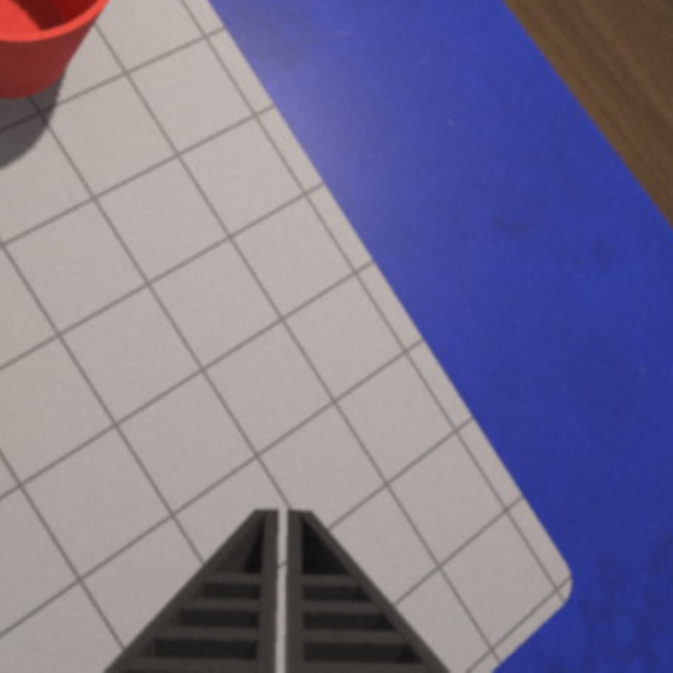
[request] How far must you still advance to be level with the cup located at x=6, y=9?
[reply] The cup located at x=6, y=9 is 0.331 m ahead.
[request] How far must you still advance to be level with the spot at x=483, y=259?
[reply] The spot at x=483, y=259 is 0.358 m ahead.
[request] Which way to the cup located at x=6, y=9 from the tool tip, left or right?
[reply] left
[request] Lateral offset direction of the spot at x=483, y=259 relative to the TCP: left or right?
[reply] Hmm, right.
